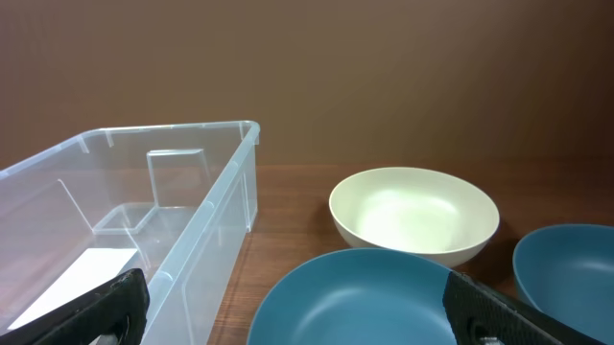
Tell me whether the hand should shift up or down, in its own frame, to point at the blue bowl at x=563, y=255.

Down

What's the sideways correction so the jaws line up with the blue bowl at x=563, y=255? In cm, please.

Right 27.3cm

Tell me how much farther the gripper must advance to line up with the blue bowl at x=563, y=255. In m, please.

0.190m

